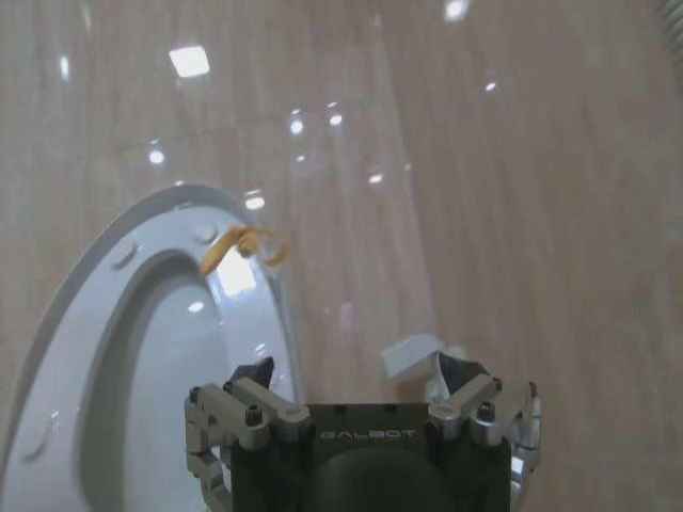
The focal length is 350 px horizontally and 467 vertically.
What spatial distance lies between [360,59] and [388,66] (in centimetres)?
7.8

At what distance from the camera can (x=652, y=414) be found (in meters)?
0.251

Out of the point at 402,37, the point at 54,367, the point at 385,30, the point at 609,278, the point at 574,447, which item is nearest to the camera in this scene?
the point at 609,278

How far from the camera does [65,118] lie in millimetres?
853

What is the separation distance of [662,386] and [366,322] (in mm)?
581

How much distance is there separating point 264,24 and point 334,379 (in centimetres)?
70.6

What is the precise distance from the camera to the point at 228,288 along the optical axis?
0.493m

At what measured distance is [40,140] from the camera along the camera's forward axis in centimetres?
84.2

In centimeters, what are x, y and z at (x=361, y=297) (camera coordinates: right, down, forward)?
(4.4, 6.1, 80.4)

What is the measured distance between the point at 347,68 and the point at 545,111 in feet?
2.150

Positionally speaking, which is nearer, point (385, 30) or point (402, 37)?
point (402, 37)

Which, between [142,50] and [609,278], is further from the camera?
[142,50]

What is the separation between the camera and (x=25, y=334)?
2.476ft

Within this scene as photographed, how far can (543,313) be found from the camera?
368 mm

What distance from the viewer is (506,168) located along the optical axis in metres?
0.405

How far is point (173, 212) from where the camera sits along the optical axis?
57.1 cm

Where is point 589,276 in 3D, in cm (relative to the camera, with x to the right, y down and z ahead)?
(21.5, 1.0, 29.6)

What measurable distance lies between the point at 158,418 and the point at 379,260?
50.4cm

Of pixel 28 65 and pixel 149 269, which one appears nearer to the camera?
pixel 149 269

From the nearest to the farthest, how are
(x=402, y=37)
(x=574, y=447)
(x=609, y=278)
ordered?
(x=609, y=278), (x=574, y=447), (x=402, y=37)

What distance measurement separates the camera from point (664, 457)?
0.807 ft

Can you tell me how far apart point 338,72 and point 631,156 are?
75.3cm

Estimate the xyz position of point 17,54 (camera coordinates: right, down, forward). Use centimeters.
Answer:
(-81.6, -39.1, 87.2)
